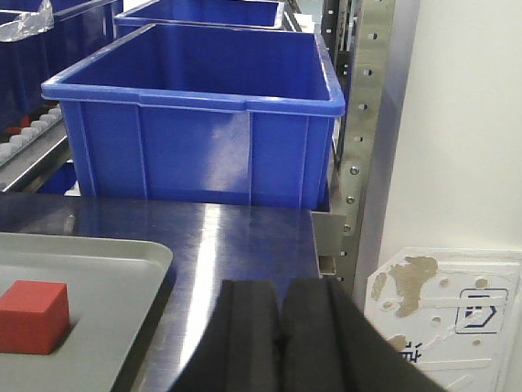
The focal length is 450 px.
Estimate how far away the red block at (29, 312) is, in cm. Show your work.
True size ≈ 4.8 cm
Edges: (29, 281), (29, 353)
Size in the image = 353 − 281 = 72 px
Distance = focal length × true size ÷ size in the image = 450 × 4.8 ÷ 72 = 30.0 cm
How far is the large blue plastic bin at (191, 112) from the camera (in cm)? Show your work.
True size ≈ 31.6 cm
Edges: (61, 105), (333, 121)
Size in the image = √((333 − 61)² + (121 − 105)²) = 272 px
Distance = focal length × true size ÷ size in the image = 450 × 31.6 ÷ 272 = 52.3 cm
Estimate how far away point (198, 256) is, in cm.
45.7
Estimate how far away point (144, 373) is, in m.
0.309
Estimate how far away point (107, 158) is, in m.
0.568
